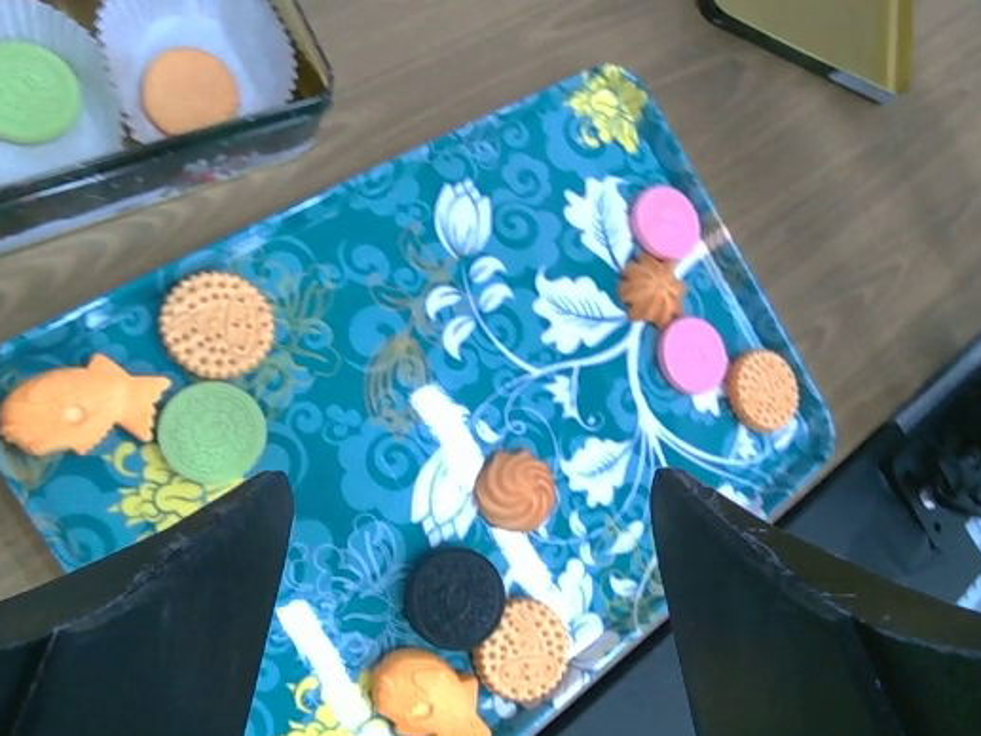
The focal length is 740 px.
(1) If you index the photo as a matrix with rows counted from the top, does the black cookie @ [456, 585] sit in a later row than the orange cookie @ [215, 319]?
Solution: yes
(2) Is the orange cookie @ [215, 319] closer to the right or left edge of the photo?
Solution: left
(3) If the camera were rotated 180 degrees about its viewing axis, would the orange cookie @ [215, 319] appear to the right of the gripper?
Solution: yes
